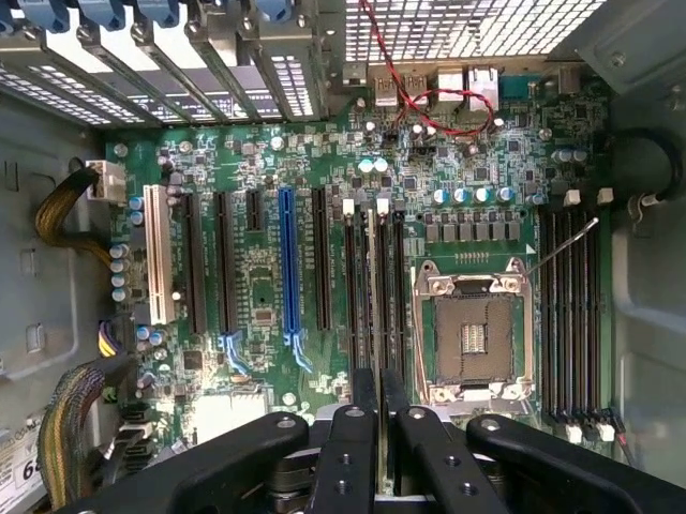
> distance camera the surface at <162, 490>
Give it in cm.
Approx. 7.5 cm
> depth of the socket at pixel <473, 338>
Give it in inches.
Approx. 10.7 in
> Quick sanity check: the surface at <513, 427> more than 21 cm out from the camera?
No
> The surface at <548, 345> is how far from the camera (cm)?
Approx. 27.1 cm
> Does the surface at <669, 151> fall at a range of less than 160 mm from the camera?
No
